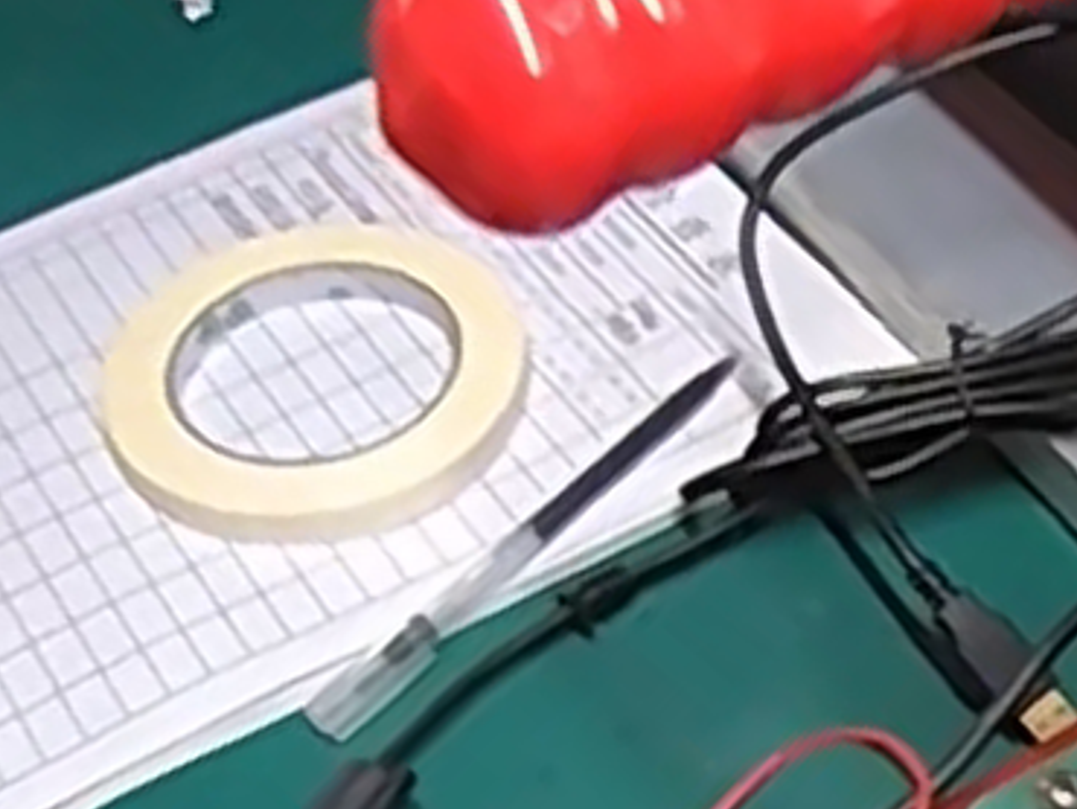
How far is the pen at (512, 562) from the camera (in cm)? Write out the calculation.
Opposite edges: (312, 729), (737, 364)
Actual size parallel to the image plane ≈ 14.8 cm
Size in the image = √((737 - 312)² + (729 - 364)²) = 560 px
Focal length ≈ 2060 px
Distance from the camera = focal length · actual size / size in the image = 2060 · 14.8 / 560 = 54.4 cm
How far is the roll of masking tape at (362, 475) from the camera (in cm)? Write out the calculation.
Opposite edges: (97, 382), (528, 382)
Actual size parallel to the image plane ≈ 11.8 cm
Size in the image = 528 - 97 = 431 px
Distance from the camera = focal length · actual size / size in the image = 2060 · 11.8 / 431 = 56.4 cm
